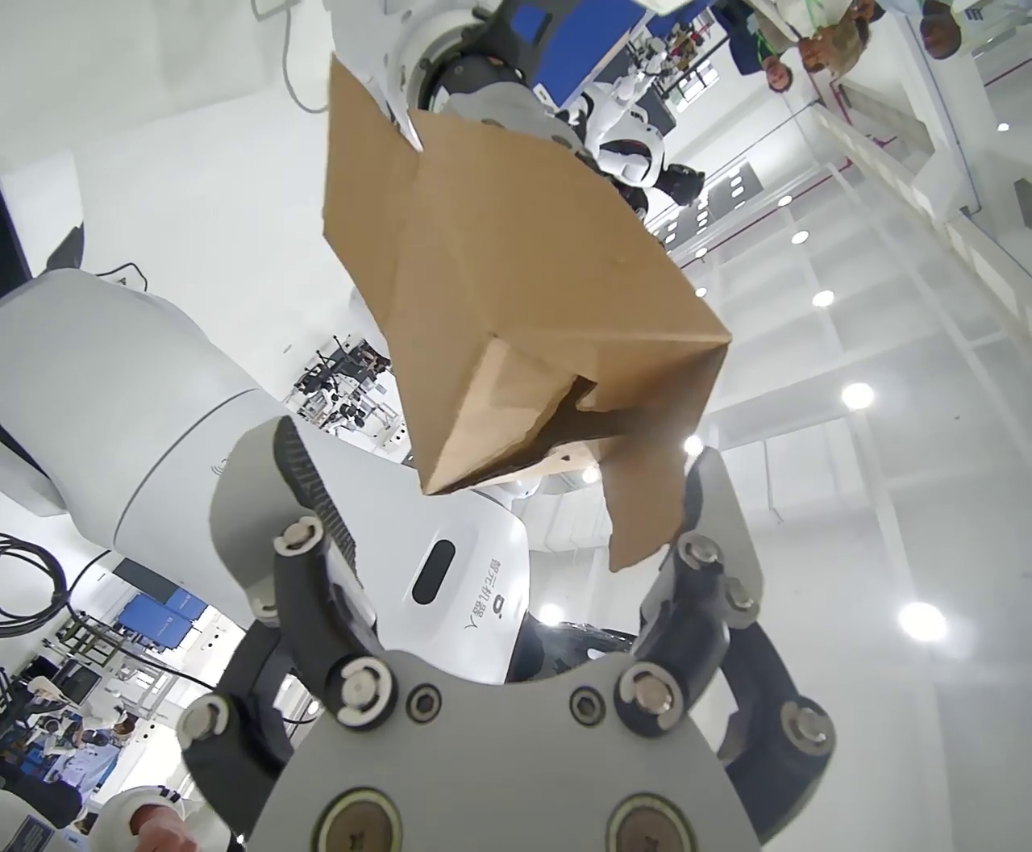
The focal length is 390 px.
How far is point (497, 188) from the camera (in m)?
0.113
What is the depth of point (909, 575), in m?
3.257
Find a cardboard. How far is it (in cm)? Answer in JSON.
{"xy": [546, 336], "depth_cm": 8.7}
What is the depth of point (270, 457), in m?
0.091
